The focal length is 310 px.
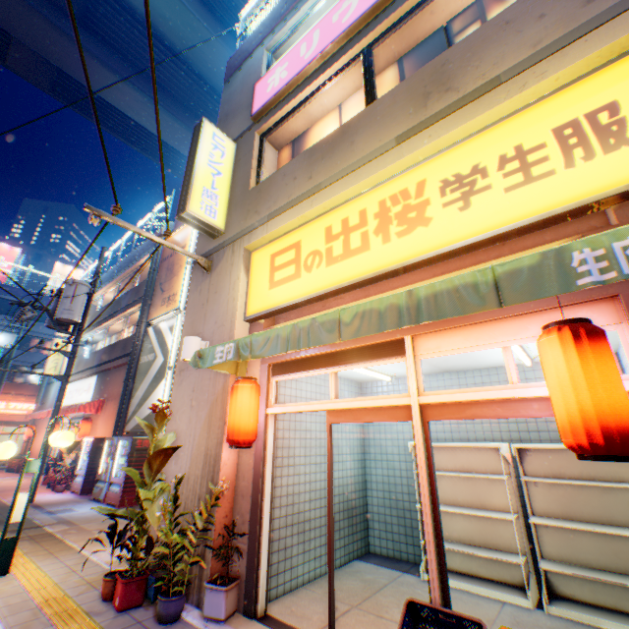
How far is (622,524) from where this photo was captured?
4.08 metres

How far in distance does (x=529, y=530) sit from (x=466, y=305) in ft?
15.3

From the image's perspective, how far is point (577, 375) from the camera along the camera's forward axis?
2.23 meters

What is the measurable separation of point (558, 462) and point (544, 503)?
632mm

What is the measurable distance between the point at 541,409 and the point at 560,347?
68 cm

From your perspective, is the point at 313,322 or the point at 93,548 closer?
the point at 313,322

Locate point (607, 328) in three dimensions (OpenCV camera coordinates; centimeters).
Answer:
(239, 12, 256)

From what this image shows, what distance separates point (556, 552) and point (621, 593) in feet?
2.18

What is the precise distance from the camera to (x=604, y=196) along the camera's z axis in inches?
104

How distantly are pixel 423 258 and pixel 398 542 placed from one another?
5381 mm

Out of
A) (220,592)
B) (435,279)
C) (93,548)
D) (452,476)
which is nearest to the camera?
(435,279)

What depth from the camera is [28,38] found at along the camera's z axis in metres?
18.9

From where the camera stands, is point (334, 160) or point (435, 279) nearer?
point (435, 279)

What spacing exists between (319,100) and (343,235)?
3.69 metres

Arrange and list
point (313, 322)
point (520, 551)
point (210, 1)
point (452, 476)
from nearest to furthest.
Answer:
1. point (313, 322)
2. point (520, 551)
3. point (452, 476)
4. point (210, 1)

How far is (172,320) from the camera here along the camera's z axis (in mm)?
12641

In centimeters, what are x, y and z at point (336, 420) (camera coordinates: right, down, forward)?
(28, 133, 396)

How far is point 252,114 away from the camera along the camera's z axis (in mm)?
7078

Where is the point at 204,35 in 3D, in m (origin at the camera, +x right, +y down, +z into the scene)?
(-6.51, -16.54, 18.67)

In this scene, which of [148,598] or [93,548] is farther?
[93,548]

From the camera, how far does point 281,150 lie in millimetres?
7305

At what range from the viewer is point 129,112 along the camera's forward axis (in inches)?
910

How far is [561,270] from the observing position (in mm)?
1970
